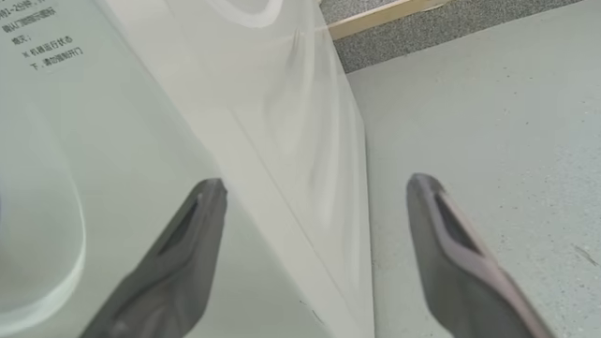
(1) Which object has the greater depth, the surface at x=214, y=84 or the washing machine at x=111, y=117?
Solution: The surface at x=214, y=84
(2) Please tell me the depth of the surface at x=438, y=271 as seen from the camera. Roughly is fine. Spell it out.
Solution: Nine centimetres
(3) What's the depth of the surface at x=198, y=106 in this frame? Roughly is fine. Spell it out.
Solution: Twenty-six centimetres
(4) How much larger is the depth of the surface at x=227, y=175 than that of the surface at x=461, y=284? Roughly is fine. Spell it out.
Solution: Nineteen centimetres
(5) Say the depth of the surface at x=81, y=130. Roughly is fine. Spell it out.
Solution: Twenty-five centimetres
